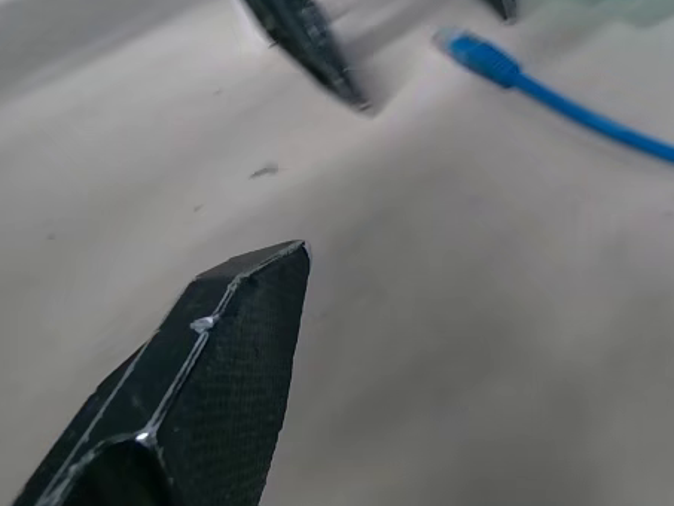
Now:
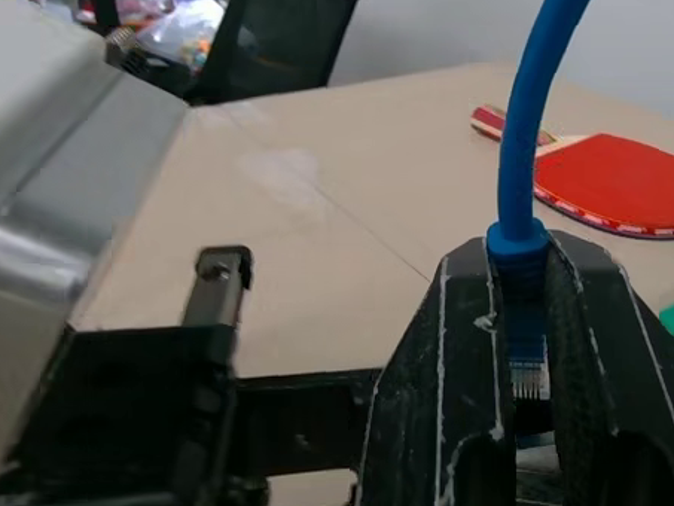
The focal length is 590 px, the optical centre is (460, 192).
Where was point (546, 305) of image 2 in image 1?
on the gripper
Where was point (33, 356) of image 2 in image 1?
out of view
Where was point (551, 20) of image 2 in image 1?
moved
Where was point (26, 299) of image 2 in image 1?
out of view
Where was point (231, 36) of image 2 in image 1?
out of view
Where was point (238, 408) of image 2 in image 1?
on the gripper
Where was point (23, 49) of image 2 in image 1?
out of view
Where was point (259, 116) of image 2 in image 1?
out of view
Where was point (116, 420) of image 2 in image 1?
on the gripper
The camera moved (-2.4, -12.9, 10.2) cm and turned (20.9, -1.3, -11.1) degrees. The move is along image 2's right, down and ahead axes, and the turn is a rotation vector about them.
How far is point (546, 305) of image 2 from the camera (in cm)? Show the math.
Match in image 1: it moves with the camera, so can't triangulate
Depth by eye ≈ 8.7 cm
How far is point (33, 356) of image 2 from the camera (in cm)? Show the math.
Match in image 1: out of view, so can't triangulate
Depth by eye ≈ 6.3 cm
